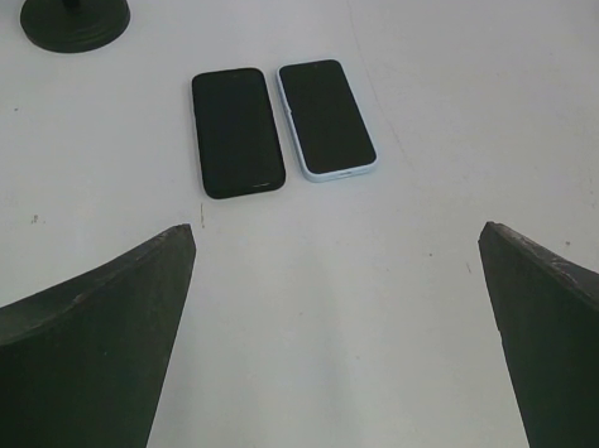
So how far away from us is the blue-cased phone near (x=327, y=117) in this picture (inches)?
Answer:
about 19.7 inches
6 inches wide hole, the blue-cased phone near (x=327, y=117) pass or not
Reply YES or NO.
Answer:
YES
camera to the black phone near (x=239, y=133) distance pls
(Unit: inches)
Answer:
about 18.8 inches
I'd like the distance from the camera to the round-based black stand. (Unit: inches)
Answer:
about 21.0 inches
